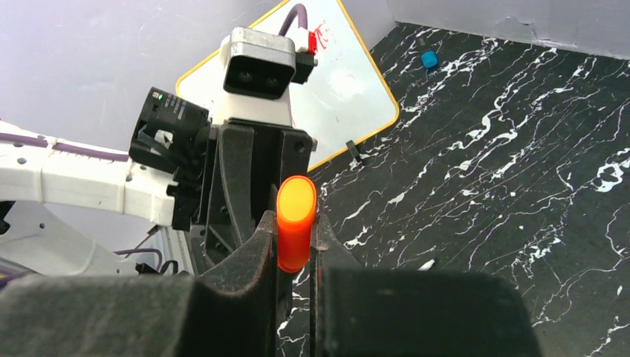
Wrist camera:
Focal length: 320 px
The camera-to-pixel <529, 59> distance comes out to 52.8 cm.
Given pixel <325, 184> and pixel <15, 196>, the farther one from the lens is pixel <325, 184>.
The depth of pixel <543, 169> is 41.3 cm.
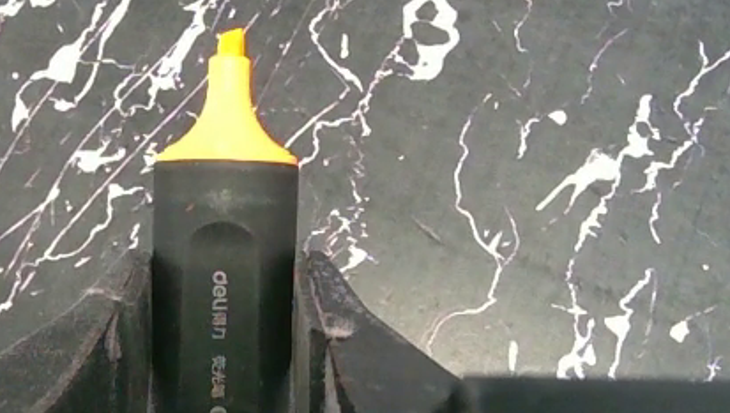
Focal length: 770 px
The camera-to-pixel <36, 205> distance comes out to 30.7 cm.
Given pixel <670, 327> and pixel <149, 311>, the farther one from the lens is pixel <670, 327>.
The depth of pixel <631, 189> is 30.6 cm.
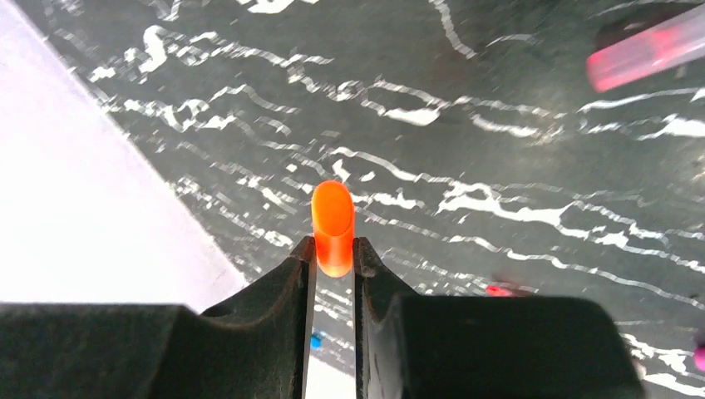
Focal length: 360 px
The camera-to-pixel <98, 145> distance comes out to 38.8 cm.
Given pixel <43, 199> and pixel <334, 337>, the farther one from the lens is pixel <334, 337>.
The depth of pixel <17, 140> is 33.2 cm.
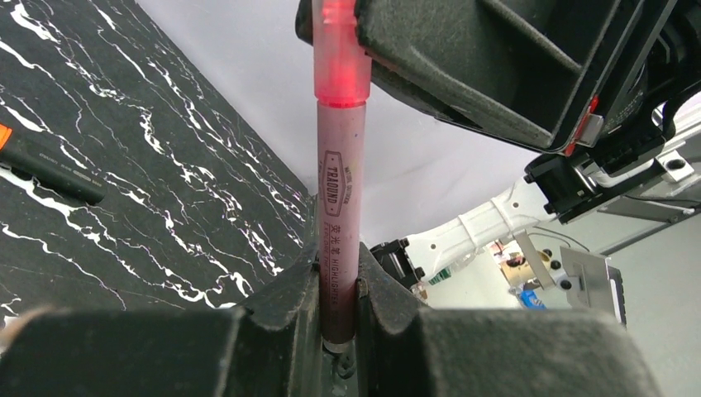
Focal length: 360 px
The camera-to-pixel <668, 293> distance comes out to 229.7 cm.
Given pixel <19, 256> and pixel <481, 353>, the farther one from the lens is pixel <19, 256>.
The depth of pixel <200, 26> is 59.8 cm.
